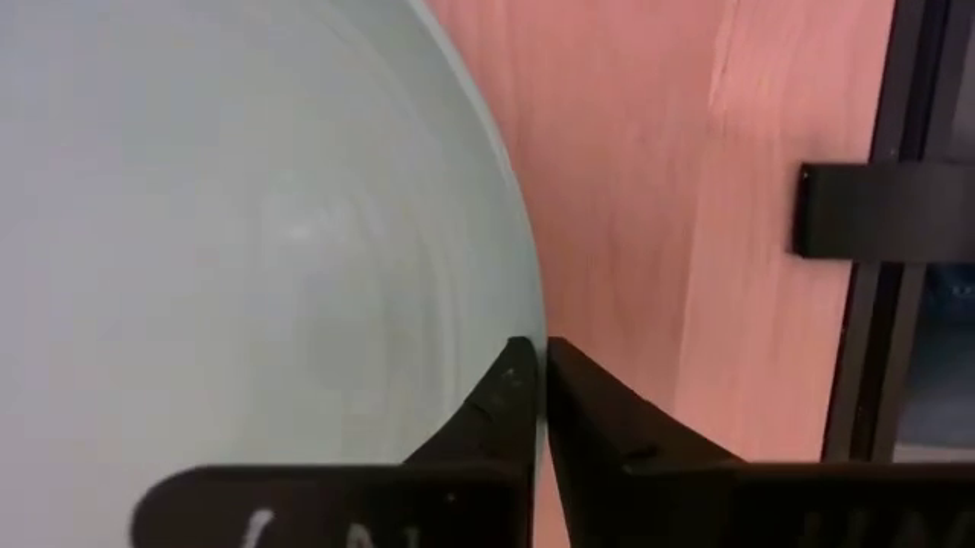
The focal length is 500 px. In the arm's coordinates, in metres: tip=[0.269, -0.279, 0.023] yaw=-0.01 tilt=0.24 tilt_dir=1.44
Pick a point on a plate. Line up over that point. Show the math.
Plate: pixel (268, 264)
Spot straight below the gripper: (525, 335)
Gap right in the picture ~ -0.073 m
Gap up in the picture ~ 0.020 m
Picture right, in the arm's axes = (cos(yaw), sin(yaw)) = (cos(-0.01), sin(-0.01)) = (1.000, -0.010)
Picture up, in the arm's axes = (-sin(yaw), cos(yaw)) = (0.010, 1.000)
Move = gap right * picture right + gap up * picture up = -0.073 * (1.000, -0.010) + 0.020 * (0.010, 1.000) = (-0.073, 0.021) m
Goal = tip + move = (0.269, -0.279) + (-0.073, 0.021) = (0.196, -0.258) m
Distance to move = sqrt((-0.073)**2 + 0.021**2) = 0.076 m
Lined up before moving (within 0.02 m)? 0.076 >= 0.02, so no
